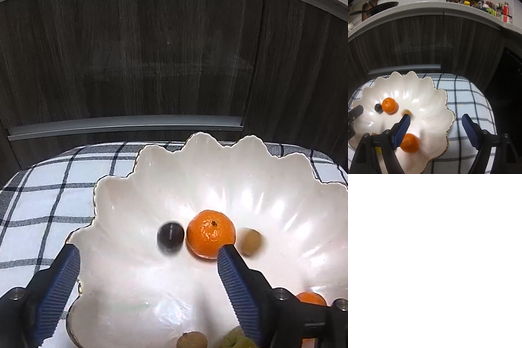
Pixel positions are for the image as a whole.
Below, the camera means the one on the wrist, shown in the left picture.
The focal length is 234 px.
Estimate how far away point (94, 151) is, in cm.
33.6
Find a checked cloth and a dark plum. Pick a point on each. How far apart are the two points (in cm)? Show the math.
Checked cloth: pixel (29, 202), depth ~ 26.8 cm
Dark plum: pixel (170, 237), depth ~ 21.3 cm
Gap across the image ~ 17.3 cm
Depth gap = 26.8 - 21.3 = 5.5 cm
Straight-line distance = sqrt(gap across the image**2 + depth gap**2) = sqrt(17.3**2 + 5.5**2) = 18.2 cm
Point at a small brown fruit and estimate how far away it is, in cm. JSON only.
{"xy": [251, 241], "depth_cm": 21.5}
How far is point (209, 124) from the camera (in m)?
0.51
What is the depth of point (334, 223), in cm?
19.3
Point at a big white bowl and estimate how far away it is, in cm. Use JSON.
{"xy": [283, 178], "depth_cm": 23.6}
